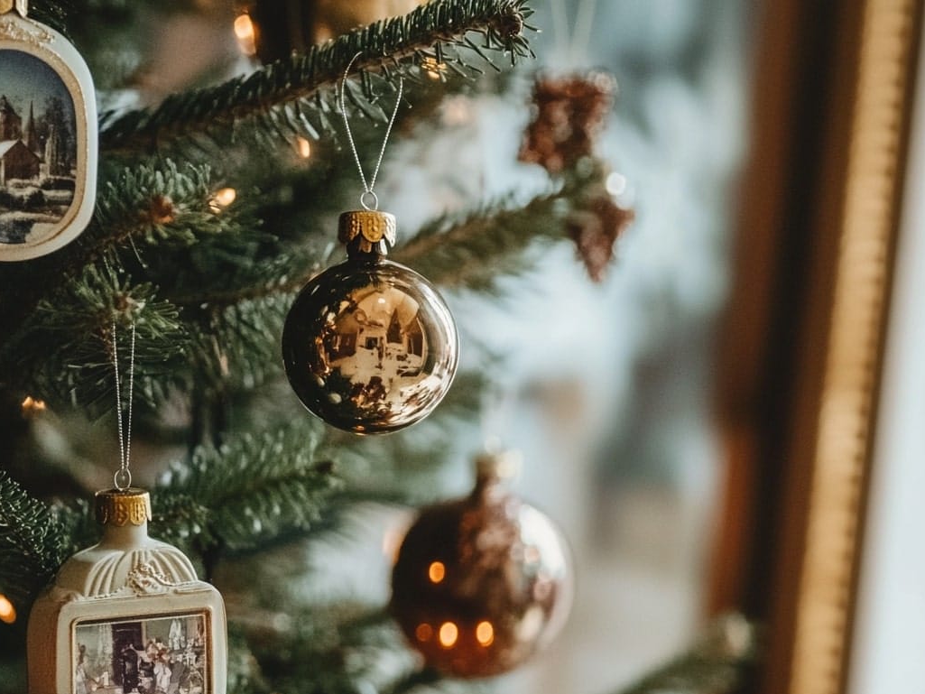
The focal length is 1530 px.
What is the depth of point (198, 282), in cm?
52.8
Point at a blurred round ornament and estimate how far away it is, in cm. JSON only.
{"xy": [482, 578], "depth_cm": 59.7}
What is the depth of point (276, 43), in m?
0.533
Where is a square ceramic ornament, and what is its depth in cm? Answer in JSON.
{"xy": [125, 633], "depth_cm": 47.4}
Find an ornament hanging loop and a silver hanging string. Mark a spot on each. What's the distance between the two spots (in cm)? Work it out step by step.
Ornament hanging loop: at (353, 143), depth ≈ 50.0 cm
Silver hanging string: at (128, 411), depth ≈ 53.3 cm
Gap across the image ≈ 11.8 cm
Depth gap = 53.3 - 50.0 = 3.3 cm
Straight-line distance = sqrt(gap across the image^2 + depth gap^2) = sqrt(11.8^2 + 3.3^2) = 12.3 cm
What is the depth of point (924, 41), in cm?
80.8
